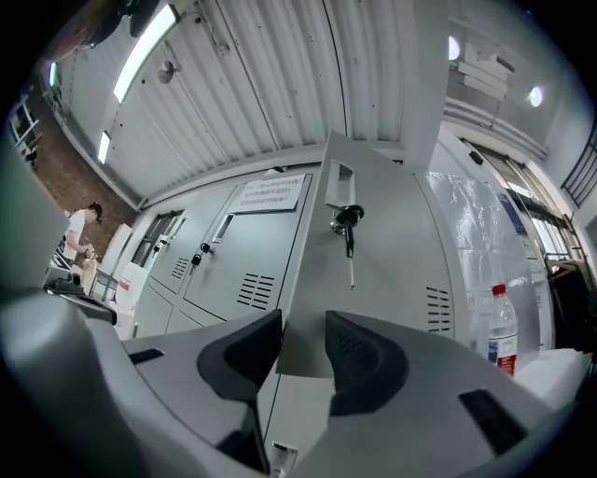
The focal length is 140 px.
pixel x=299, y=168 depth value (cm):
130
pixel x=356, y=119 depth value (cm):
97
pixel x=306, y=212 depth value (cm):
32
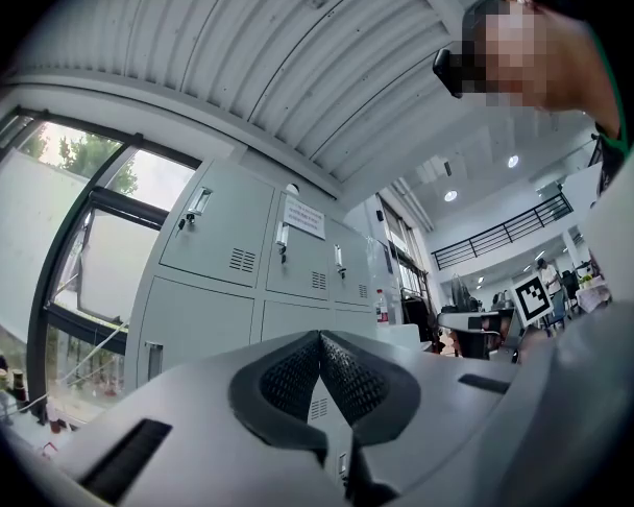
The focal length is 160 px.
pixel x=186, y=190 depth value (cm):
37
the lockers at x=235, y=291 depth value (cm):
39
pixel x=412, y=242 depth value (cm):
535
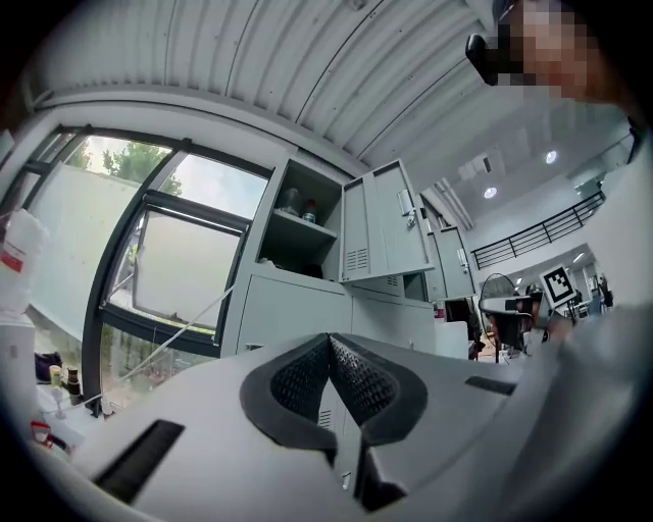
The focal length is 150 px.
the door at x=383, y=230 depth value (cm):
43
pixel x=197, y=209 depth value (cm):
87
pixel x=464, y=304 depth value (cm):
170
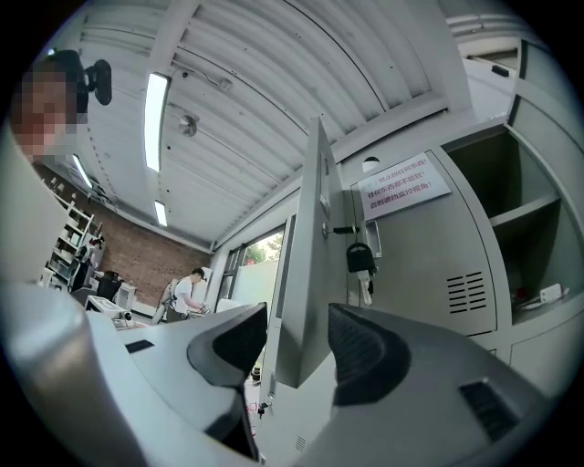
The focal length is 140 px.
the door at x=309, y=273 depth value (cm):
11
pixel x=210, y=253 depth value (cm):
414
pixel x=339, y=132 depth value (cm):
113
